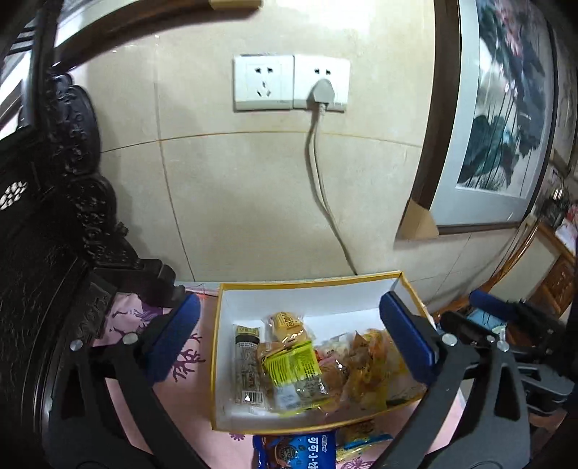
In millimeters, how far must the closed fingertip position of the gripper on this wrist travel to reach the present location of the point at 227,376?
253

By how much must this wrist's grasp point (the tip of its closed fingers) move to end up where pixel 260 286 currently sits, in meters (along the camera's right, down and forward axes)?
(-0.045, 0.056, 0.215)

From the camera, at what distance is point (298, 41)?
238 mm

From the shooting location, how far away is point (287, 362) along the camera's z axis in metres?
0.28

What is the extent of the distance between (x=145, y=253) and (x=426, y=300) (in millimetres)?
926

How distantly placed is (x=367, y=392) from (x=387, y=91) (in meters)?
0.47

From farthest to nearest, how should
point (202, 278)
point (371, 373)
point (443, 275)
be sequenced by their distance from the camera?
point (443, 275)
point (202, 278)
point (371, 373)

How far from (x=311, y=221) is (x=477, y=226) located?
48.5 centimetres

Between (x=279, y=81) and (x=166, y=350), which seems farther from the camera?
(x=279, y=81)

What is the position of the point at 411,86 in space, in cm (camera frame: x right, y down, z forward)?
(21.5, -25.1, 28.4)

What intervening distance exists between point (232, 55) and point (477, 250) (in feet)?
2.93

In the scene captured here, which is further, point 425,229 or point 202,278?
point 202,278

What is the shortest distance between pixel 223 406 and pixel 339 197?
395mm

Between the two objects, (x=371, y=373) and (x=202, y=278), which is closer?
(x=371, y=373)

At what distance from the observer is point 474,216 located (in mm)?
438

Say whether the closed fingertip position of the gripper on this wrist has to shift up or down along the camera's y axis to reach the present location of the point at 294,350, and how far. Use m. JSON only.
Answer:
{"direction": "down", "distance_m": 0.146}

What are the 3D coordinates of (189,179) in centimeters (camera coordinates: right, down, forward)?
(-17.0, -8.7, 34.8)

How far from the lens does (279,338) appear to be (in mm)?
347

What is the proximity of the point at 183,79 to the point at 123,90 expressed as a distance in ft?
0.37

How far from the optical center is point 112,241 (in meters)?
0.30

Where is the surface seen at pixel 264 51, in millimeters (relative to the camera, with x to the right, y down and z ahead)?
(-35, -258, 244)

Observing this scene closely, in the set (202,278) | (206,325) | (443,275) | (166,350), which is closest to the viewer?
(166,350)

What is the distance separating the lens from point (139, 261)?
13.61 inches

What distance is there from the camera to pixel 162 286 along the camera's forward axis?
14.62 inches

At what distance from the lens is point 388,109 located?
1.019 feet

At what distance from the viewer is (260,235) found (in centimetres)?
43.3

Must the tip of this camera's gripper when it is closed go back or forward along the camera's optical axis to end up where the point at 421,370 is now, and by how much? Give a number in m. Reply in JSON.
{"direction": "back", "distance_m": 0.070}
